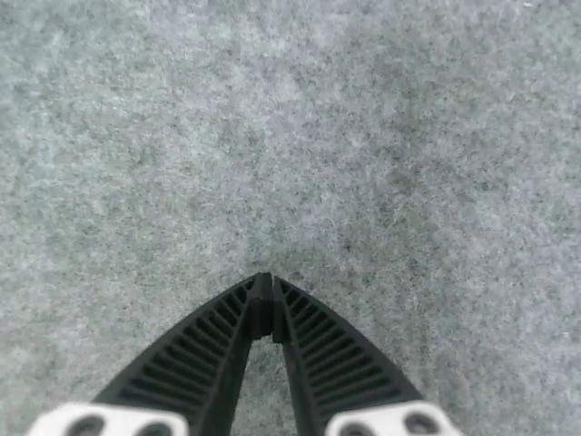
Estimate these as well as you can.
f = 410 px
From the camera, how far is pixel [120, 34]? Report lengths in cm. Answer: 14.7cm from the camera.
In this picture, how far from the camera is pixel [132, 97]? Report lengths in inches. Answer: Looks like 5.7in.
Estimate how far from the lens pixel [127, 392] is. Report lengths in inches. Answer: Around 3.1in.
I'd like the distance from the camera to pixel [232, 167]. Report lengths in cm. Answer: Around 14.3cm.
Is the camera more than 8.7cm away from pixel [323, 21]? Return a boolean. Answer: True
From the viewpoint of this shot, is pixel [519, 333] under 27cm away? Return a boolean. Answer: True
